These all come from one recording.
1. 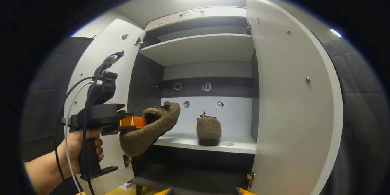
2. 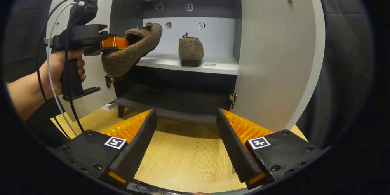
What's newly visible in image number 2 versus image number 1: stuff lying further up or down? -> down
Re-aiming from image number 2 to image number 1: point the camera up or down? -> up
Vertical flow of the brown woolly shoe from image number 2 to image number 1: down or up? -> down
